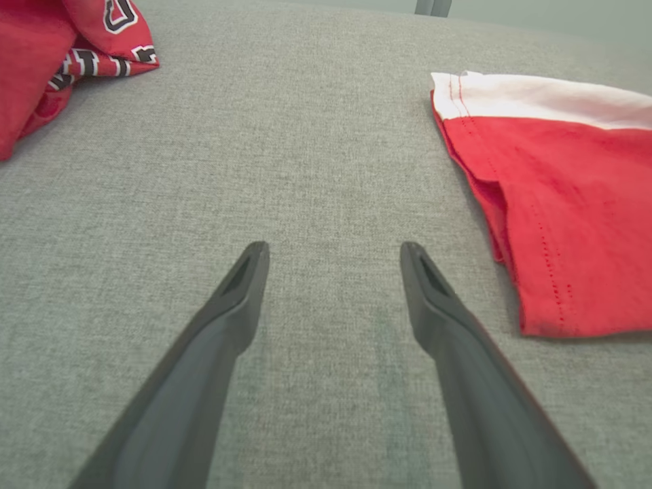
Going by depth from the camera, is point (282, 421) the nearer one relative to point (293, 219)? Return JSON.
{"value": true}

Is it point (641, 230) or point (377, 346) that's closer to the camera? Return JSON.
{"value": "point (377, 346)"}

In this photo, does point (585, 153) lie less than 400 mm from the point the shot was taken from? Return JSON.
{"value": true}

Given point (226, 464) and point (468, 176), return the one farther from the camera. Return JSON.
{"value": "point (468, 176)"}

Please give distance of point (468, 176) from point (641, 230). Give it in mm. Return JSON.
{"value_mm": 81}

